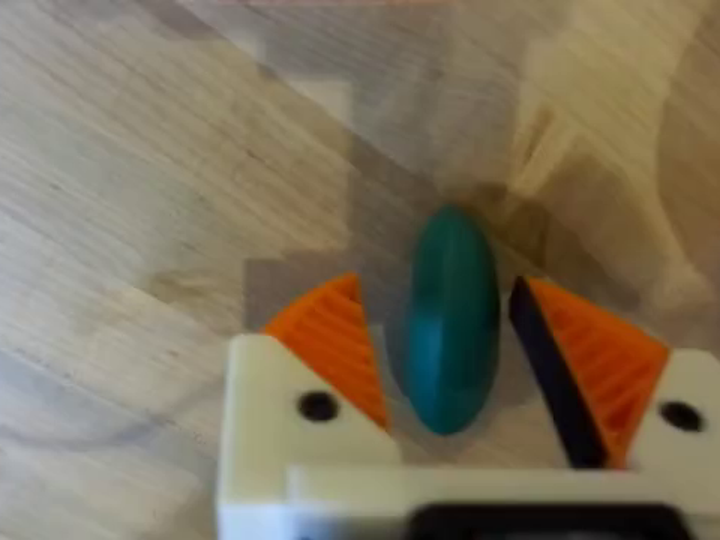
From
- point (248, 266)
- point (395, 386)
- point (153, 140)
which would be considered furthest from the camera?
point (395, 386)

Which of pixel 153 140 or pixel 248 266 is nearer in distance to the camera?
pixel 153 140

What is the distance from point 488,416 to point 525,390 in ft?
0.063

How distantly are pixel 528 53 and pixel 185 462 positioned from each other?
207mm

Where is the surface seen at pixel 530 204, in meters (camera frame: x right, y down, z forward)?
(0.063, -0.024, 0.210)

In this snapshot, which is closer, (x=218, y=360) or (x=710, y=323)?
(x=218, y=360)

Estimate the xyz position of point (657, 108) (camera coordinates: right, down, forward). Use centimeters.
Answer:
(10.5, -5.7, 20.5)

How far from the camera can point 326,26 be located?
17.6cm

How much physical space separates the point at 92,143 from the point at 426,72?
0.376ft

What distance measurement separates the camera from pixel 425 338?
0.194m

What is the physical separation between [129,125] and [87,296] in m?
0.065

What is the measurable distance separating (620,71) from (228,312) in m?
0.163

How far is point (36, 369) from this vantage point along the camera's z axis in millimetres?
202

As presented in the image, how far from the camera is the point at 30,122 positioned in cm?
17.1

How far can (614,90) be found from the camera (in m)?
0.200

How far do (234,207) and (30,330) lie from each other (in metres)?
0.091

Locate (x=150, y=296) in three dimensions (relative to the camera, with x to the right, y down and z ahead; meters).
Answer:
(-0.078, 0.010, 0.198)

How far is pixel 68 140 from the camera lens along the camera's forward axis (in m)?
0.175

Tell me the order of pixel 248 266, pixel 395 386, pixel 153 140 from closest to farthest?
pixel 153 140 < pixel 248 266 < pixel 395 386

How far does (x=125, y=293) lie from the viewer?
0.644 feet

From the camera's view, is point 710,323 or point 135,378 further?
point 710,323

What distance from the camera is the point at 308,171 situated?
0.629ft

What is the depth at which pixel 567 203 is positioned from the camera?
8.36 inches
